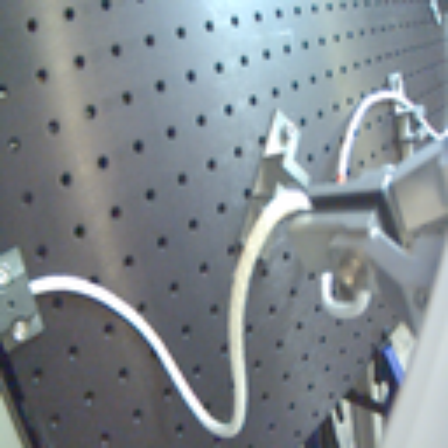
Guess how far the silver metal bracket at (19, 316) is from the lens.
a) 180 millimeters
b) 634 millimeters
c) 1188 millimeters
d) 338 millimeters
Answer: a) 180 millimeters
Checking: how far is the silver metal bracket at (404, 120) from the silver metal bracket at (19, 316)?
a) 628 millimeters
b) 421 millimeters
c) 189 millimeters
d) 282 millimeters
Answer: b) 421 millimeters
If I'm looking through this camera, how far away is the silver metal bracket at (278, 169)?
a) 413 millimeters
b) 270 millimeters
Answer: b) 270 millimeters
